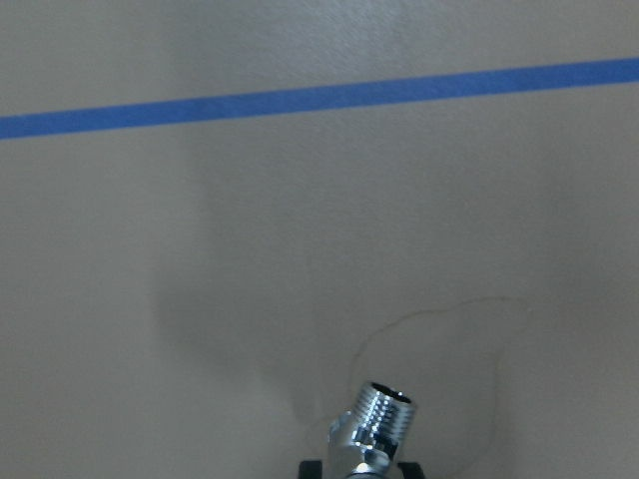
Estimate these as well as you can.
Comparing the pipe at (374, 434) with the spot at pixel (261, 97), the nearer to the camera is the pipe at (374, 434).
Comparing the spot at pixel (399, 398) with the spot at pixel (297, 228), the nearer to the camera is the spot at pixel (399, 398).
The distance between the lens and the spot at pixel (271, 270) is 194 mm.
